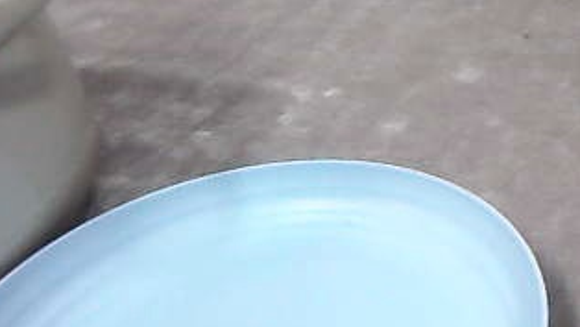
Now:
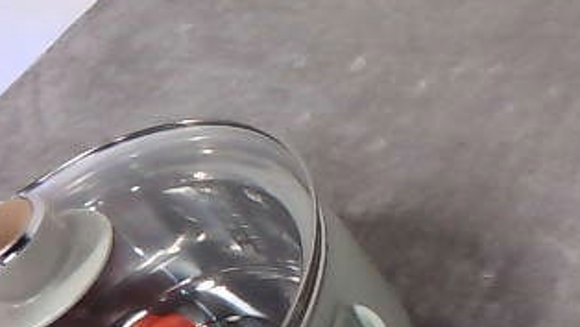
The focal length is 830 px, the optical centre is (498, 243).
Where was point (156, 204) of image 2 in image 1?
out of view
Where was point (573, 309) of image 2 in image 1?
[296, 133]
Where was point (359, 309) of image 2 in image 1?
out of view
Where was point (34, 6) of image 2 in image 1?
out of view
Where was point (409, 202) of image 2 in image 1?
[119, 63]
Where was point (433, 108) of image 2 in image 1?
[164, 1]
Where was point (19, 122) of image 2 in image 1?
out of view
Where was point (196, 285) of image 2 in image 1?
out of view
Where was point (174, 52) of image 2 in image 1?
out of view
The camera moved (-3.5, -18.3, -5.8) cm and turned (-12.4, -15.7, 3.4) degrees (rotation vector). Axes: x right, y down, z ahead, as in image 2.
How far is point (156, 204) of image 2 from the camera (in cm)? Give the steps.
Same point in image 1: out of view, so can't triangulate
Depth ≈ 45.6 cm
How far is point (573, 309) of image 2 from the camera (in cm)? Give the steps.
Same point in image 1: (296, 133)
Lens distortion: small
Corrected for the turn = (296, 133) rotated by (12.4, 15.7, -3.4) degrees = (512, -47)
Disparity in y = -47 - 309 = -356 px
Pixels from centre = -47 - 243 = -290 px
Depth = (focal length * move down - pixels from centre * move ahead) / disparity = (830 * (-18.3) - (-290) * (-5.8)) / (-356) = (-15189 - 1682) / (-356) = -16871 / (-356) = 47.4 cm
